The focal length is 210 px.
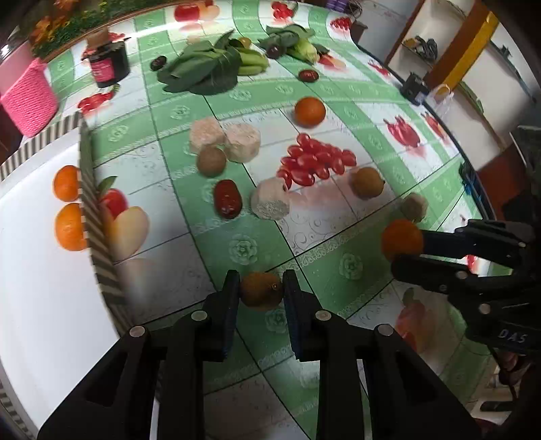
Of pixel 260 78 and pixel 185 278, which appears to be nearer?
pixel 185 278

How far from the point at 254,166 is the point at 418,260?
5.45 inches

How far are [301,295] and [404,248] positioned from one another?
0.246ft

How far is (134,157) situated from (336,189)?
0.587ft

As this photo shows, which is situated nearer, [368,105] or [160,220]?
[160,220]

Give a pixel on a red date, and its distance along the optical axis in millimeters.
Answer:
(227, 198), 136 millimeters

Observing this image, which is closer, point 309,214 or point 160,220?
point 160,220

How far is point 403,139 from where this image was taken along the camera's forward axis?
0.23 m

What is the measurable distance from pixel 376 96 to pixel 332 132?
18.1cm

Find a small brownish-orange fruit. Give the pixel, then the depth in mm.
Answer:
(261, 290), 106 mm

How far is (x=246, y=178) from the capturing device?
0.526ft

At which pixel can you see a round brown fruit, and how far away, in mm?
(366, 181), 158 mm

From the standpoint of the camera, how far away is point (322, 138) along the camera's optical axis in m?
0.19

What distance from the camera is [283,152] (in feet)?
0.58

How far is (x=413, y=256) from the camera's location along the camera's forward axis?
0.10m

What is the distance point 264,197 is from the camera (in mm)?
132

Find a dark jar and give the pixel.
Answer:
(108, 64)

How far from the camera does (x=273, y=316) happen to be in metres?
0.13

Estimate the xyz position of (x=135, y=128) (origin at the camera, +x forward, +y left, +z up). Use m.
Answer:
(0.162, 0.122, 0.092)

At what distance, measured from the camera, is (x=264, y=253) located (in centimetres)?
14.1

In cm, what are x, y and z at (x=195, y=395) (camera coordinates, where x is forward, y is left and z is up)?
(4.0, 1.8, -4.7)

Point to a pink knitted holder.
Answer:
[28,96]
